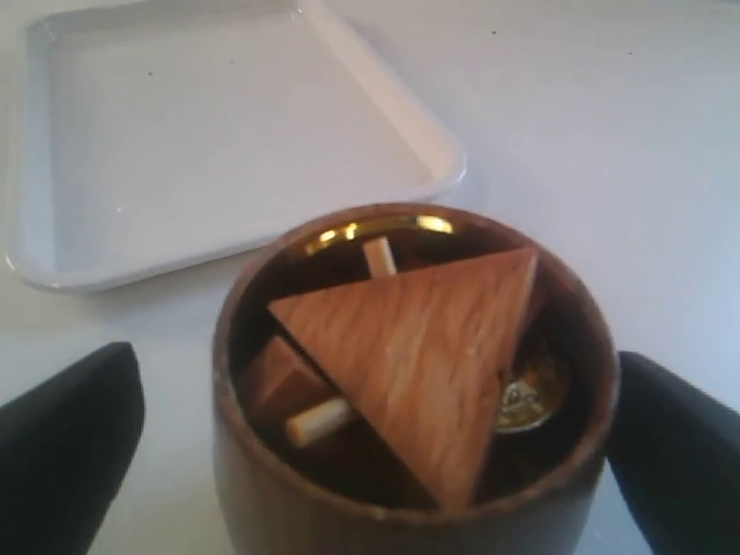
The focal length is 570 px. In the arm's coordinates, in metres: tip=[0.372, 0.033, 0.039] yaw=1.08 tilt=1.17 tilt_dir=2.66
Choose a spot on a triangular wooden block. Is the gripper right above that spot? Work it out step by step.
Triangular wooden block: pixel (428, 348)
Going straight down, the gripper lands at: (375, 413)
Error right in the image ~ 0.008 m
Error up in the image ~ -0.009 m (as if seen from straight overhead; perspective puts the point's pixel above the landing spot)
Image right, in the arm's axes = (cos(yaw), sin(yaw)) = (cos(1.08), sin(1.08)) = (0.471, 0.882)
Image up, in the arm's axes = (-sin(yaw), cos(yaw)) = (-0.882, 0.471)
Move = error right * image right + error up * image up = 0.008 * (0.471, 0.882) + (-0.009) * (-0.882, 0.471) = (0.012, 0.003) m
New position = tip + move = (0.372, 0.033) + (0.012, 0.003) = (0.384, 0.036) m
Distance to move = sqrt(0.012**2 + 0.003**2) = 0.012 m
Lined up (within 0.02 m)? 0.012 < 0.02, so yes
